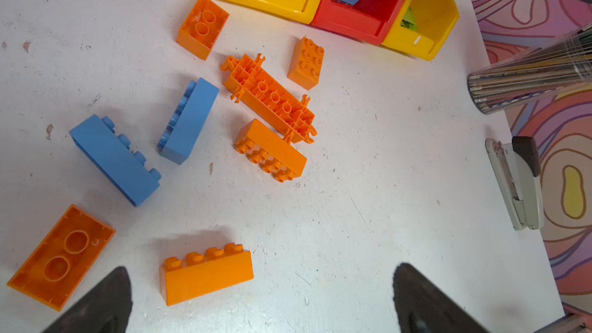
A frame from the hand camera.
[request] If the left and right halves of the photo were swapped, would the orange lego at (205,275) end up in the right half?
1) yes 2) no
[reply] 1
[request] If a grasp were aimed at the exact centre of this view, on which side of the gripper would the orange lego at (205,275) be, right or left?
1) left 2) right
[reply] 1
